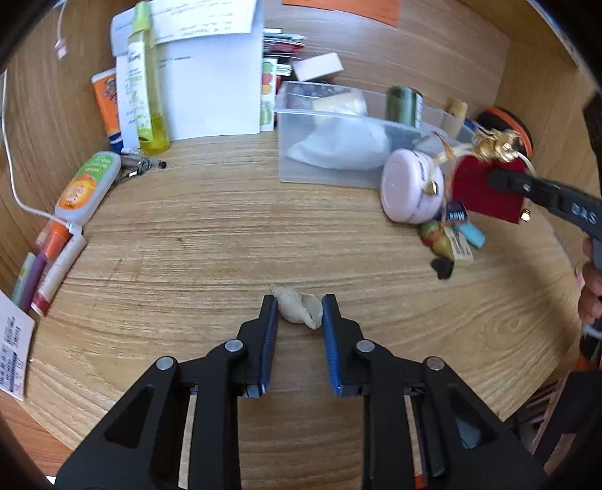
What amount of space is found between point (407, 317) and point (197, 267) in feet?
0.47

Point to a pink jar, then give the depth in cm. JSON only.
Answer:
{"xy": [410, 184], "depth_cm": 15.4}

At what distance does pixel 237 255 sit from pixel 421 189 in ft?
0.46

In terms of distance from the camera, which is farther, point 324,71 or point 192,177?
point 324,71

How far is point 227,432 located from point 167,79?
0.35 metres

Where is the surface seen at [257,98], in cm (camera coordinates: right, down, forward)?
(-5.7, -19.2, 25.9)

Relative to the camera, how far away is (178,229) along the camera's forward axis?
16.6 cm

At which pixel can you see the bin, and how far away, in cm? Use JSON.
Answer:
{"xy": [301, 169], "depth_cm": 20.6}

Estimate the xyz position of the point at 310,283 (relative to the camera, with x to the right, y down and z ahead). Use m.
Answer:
(0.006, 0.025, 0.146)

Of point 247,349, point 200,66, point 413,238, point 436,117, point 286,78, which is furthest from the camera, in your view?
point 436,117

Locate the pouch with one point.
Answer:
(472, 187)

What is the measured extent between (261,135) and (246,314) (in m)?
0.25

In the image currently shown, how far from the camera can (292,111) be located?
0.16 meters

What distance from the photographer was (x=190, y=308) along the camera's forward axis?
125 millimetres

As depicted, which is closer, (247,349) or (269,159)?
(247,349)

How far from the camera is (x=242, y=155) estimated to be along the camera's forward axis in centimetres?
25.0

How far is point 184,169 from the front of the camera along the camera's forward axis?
0.23 metres

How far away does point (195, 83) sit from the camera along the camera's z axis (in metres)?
0.23

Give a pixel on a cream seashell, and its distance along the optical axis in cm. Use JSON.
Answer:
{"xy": [298, 307], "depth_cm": 12.1}

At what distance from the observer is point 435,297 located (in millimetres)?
144

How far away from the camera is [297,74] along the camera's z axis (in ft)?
0.91
